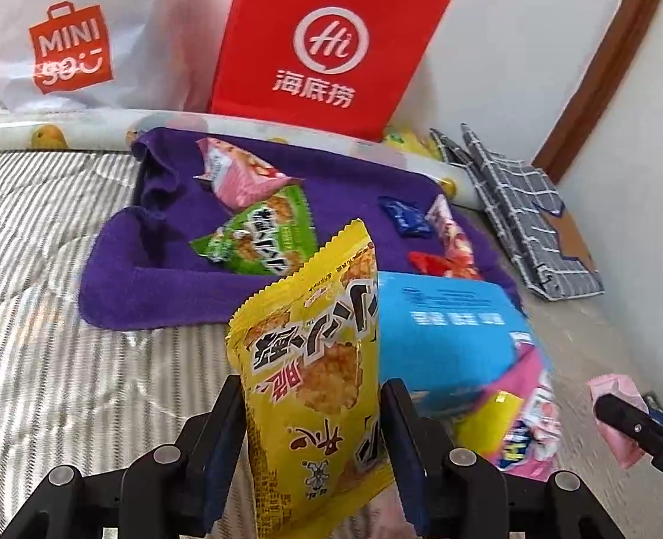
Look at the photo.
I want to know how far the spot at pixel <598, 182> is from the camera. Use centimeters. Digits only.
59.7
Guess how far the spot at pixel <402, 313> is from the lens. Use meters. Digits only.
0.194
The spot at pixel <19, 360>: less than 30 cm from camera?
yep
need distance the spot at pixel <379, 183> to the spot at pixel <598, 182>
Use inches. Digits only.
21.1
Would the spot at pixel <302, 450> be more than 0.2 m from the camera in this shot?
nope
